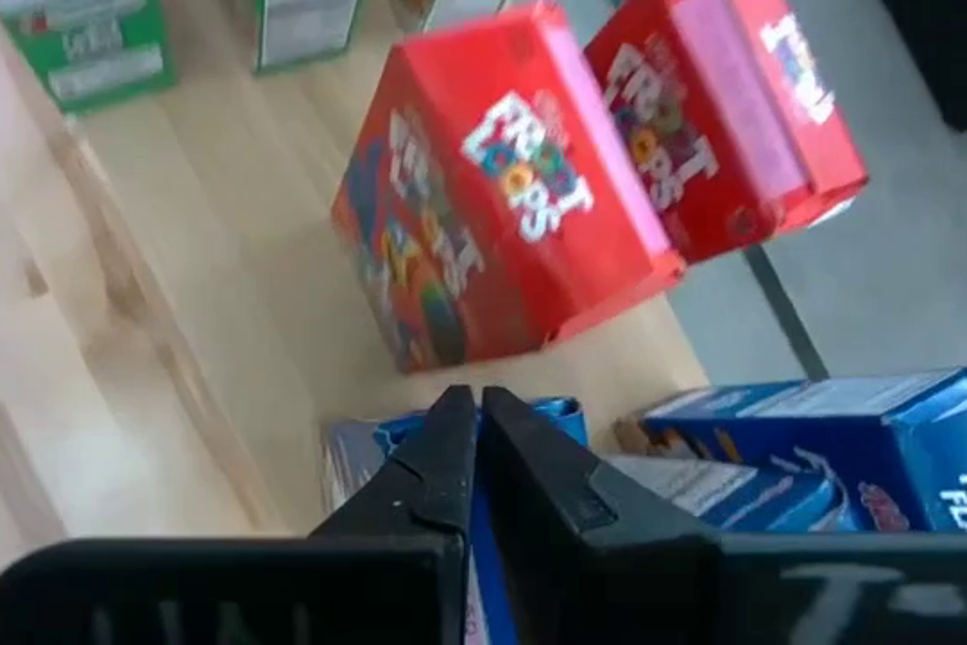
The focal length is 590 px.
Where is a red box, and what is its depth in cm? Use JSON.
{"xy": [496, 217], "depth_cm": 12.0}
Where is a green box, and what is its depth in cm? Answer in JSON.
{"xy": [90, 43], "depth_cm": 18.0}
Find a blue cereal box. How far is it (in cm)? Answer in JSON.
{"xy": [898, 436], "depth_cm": 14.6}
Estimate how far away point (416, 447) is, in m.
0.08
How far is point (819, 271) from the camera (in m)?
1.66
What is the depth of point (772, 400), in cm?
19.7
